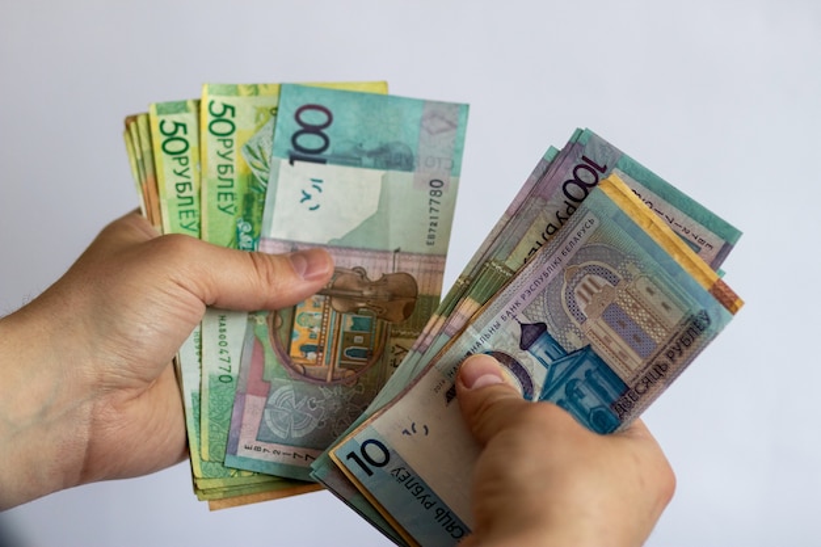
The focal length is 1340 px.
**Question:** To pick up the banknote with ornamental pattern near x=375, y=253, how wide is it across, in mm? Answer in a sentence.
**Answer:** To grasp the banknote with ornamental pattern near x=375, y=253, the gripper must open about 71 mm.

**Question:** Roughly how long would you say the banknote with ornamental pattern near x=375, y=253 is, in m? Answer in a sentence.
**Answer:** End to end, the banknote with ornamental pattern near x=375, y=253 spans about 0.150 m.

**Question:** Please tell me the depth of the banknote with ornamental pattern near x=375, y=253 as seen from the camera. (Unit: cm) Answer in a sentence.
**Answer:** The estimated depth of the banknote with ornamental pattern near x=375, y=253 from the camera is 50.9 cm.

